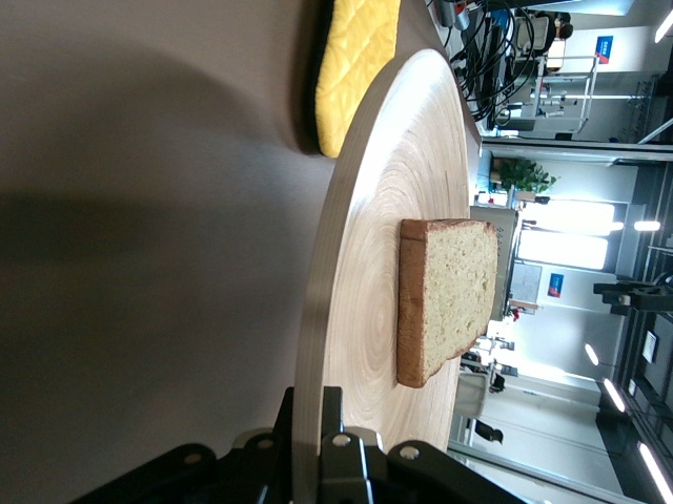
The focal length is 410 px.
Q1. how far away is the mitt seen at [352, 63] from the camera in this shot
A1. Depth: 36.1 centimeters.

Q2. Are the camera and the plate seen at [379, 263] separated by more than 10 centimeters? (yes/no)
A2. Yes.

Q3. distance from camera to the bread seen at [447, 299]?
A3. Roughly 26.7 centimeters from the viewpoint.

